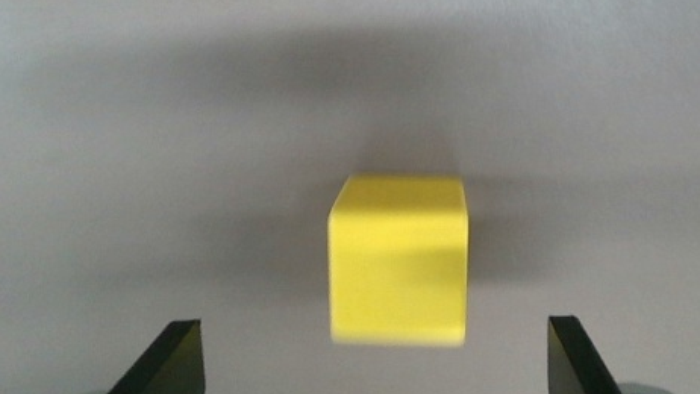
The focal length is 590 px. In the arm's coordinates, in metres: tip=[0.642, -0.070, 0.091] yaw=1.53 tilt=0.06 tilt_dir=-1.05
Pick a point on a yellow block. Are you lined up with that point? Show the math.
Yellow block: at (399, 229)
Spot straight below the gripper: (387, 270)
Gap right in the picture ~ 0.004 m
Gap up in the picture ~ 0.015 m
Picture right, in the arm's axes = (cos(yaw), sin(yaw)) = (cos(1.53), sin(1.53)) = (0.041, 0.999)
Picture up, in the arm's axes = (-sin(yaw), cos(yaw)) = (-0.999, 0.041)
Move = gap right * picture right + gap up * picture up = 0.004 * (0.041, 0.999) + 0.015 * (-0.999, 0.041) = (-0.015, 0.005) m
Goal = tip + move = (0.642, -0.070) + (-0.015, 0.005) = (0.627, -0.065) m
Distance to move = sqrt((-0.015)**2 + 0.005**2) = 0.016 m
Lined up (within 0.02 m)? 0.016 < 0.02, so yes
